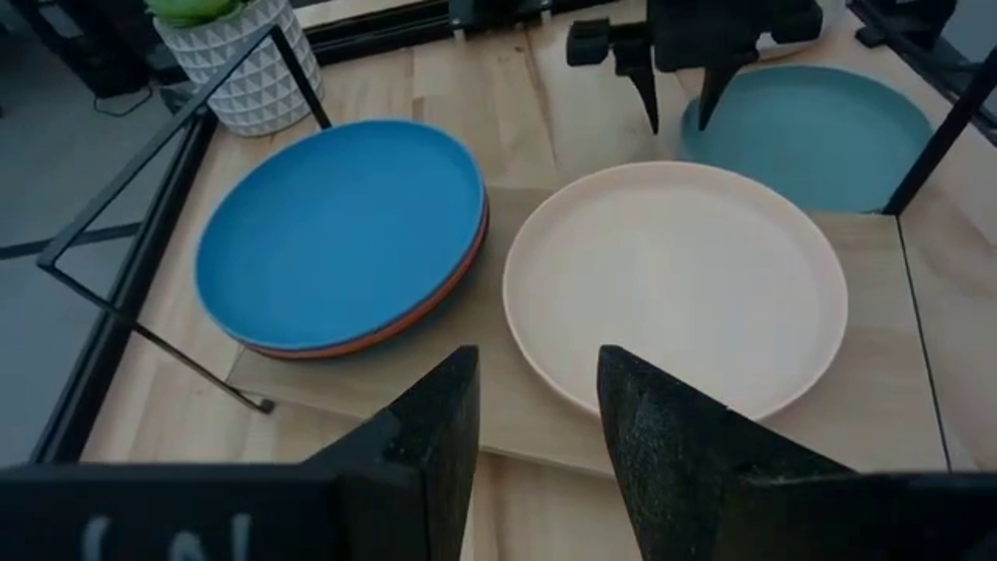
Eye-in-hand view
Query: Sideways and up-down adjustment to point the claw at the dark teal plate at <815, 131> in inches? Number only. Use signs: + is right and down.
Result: (+10.1, -1.3)
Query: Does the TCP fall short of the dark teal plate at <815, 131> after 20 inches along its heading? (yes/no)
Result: No.
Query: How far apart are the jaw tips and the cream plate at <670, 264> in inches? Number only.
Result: 9.2
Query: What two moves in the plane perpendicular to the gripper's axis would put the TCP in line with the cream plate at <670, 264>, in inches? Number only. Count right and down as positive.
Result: (+3.8, +1.6)
